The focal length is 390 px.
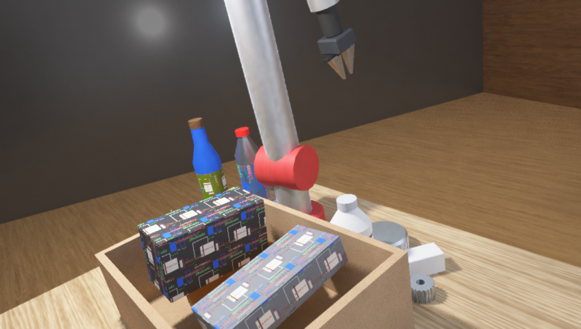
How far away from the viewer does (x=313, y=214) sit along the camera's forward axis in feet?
2.520

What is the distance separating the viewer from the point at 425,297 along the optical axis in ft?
1.772

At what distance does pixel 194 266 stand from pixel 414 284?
1.007 feet

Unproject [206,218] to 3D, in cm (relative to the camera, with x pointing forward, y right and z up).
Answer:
(54.7, -11.7, -7.5)

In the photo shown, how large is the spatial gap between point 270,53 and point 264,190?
1.170 ft

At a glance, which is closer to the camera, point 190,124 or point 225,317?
point 225,317

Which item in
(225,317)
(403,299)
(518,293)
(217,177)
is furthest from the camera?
(217,177)

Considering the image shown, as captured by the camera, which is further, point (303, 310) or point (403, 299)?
point (303, 310)

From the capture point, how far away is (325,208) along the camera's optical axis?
85.3 centimetres

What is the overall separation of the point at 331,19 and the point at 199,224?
1.752ft

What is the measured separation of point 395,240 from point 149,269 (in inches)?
15.02

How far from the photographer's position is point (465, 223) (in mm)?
2287

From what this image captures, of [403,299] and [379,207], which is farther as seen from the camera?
[379,207]

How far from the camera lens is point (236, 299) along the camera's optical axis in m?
0.453

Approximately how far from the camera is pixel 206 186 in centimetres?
86.9

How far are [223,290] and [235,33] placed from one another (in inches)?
15.77

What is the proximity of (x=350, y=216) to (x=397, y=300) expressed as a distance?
0.464ft

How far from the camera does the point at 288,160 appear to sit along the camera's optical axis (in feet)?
2.313

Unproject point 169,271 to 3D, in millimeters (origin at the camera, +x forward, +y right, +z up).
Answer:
(511, -158, -140)

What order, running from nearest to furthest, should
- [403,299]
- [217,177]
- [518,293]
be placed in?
[403,299] → [518,293] → [217,177]

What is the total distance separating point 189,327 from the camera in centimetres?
58.2

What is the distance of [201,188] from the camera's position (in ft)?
2.883

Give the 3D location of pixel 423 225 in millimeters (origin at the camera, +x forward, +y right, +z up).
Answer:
(723, 246, -113)
